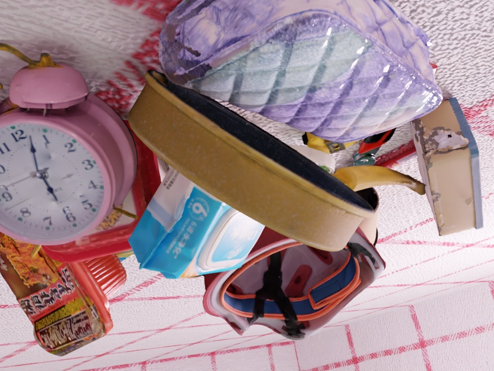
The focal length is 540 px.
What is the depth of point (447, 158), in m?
0.60
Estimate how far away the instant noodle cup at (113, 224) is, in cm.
52.3
